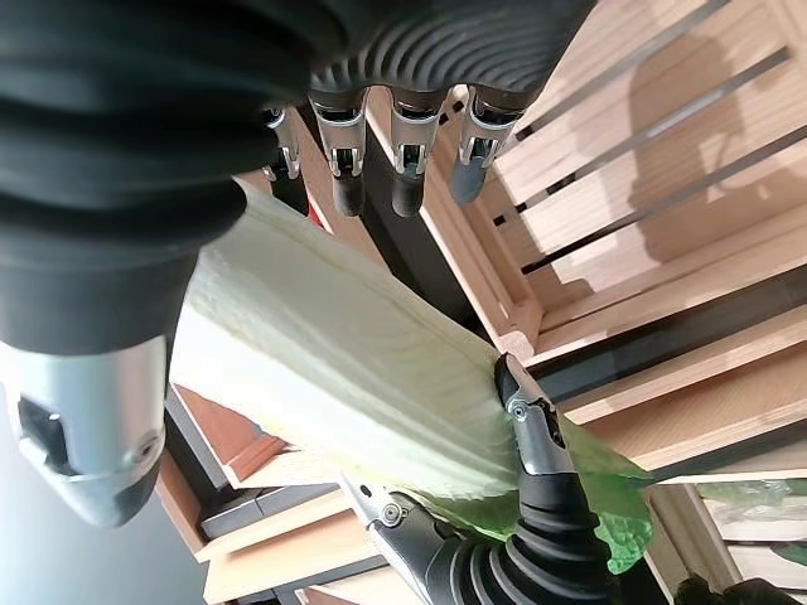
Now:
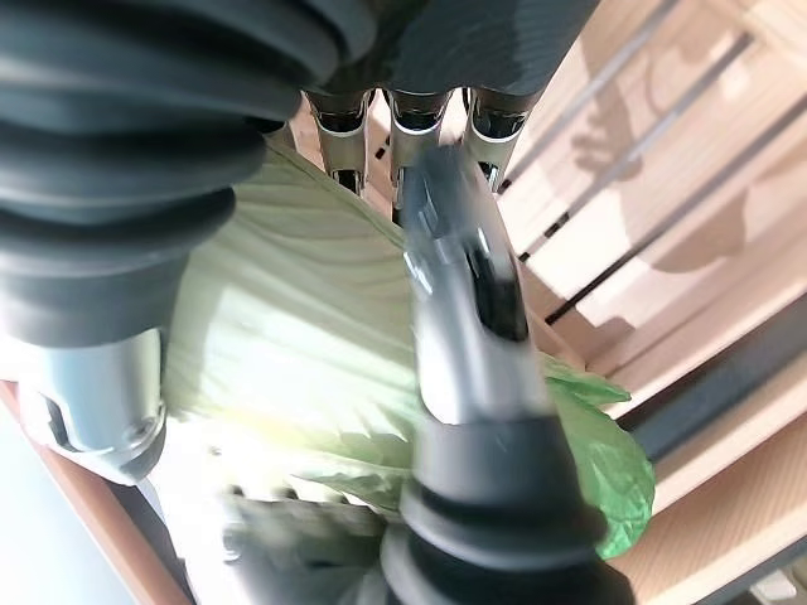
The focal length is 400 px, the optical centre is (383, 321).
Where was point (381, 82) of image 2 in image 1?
on the gripper
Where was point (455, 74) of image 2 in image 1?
on the gripper
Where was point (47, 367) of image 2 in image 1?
on the gripper
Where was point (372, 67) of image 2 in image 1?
on the gripper
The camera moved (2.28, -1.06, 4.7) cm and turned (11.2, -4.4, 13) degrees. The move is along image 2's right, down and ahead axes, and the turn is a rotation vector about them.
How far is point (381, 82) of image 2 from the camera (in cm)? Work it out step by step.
Same point in image 1: it moves with the camera, so can't triangulate
Depth ≈ 8.4 cm
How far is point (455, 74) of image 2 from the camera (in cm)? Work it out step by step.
Same point in image 1: it moves with the camera, so can't triangulate
Depth ≈ 7.9 cm
